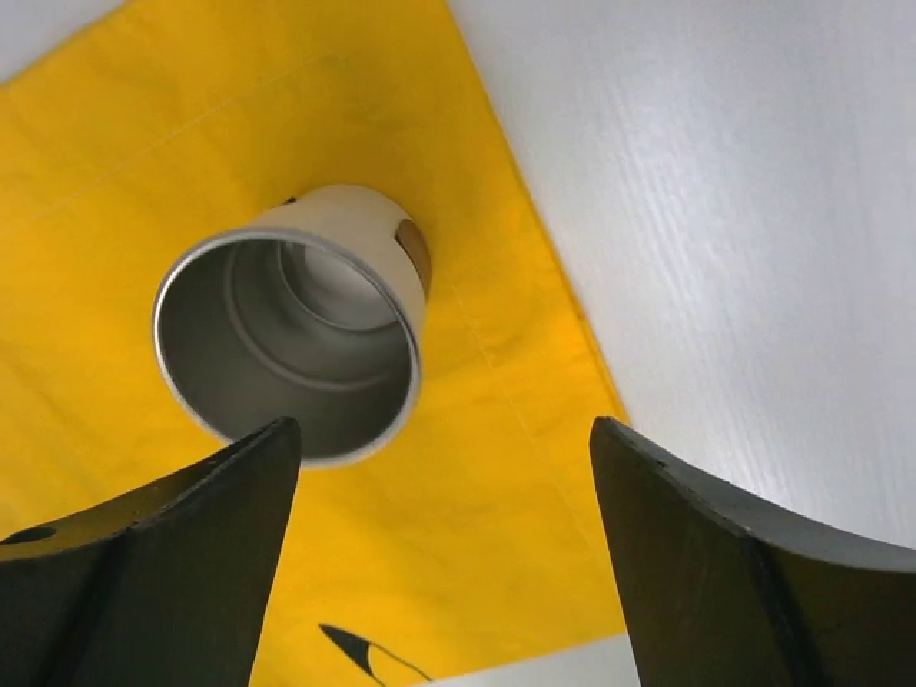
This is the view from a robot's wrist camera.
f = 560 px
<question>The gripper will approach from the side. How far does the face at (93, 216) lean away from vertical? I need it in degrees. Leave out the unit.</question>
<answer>90</answer>
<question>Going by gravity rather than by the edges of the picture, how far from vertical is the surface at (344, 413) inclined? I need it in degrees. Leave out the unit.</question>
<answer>1</answer>
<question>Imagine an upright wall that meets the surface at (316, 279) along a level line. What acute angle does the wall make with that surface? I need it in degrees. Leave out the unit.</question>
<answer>88</answer>
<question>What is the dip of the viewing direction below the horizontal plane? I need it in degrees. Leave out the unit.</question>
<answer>61</answer>
